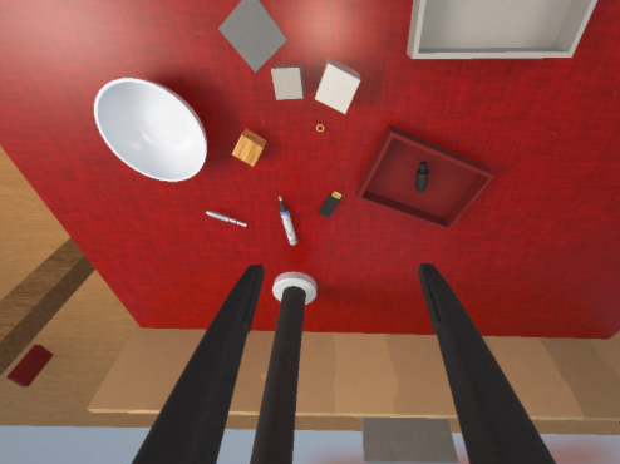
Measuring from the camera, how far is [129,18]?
33.8 cm

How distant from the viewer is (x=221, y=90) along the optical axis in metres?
0.373

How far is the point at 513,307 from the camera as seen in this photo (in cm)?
59.0

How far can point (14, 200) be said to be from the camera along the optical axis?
64.53 inches

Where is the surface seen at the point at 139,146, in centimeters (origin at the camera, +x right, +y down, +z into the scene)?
(-22.3, -11.5, 41.6)

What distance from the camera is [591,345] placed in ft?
2.067

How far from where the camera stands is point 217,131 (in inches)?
15.99

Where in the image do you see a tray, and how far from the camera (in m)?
(506, 1), 0.279 m

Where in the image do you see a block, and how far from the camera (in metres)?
(338, 85), 0.317 metres

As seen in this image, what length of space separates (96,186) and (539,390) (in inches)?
37.13

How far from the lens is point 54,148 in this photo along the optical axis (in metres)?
0.451

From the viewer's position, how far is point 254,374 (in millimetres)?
641

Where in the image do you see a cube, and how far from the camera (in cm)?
[289, 80], 32.7 cm

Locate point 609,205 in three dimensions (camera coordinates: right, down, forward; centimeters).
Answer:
(49.0, -4.4, 40.8)

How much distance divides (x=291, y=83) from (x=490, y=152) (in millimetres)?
286

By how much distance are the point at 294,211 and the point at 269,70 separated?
0.204 m

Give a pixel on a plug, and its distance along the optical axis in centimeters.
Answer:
(422, 177), 39.4 centimeters

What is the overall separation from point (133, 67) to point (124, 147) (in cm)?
9.8

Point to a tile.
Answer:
[252, 31]
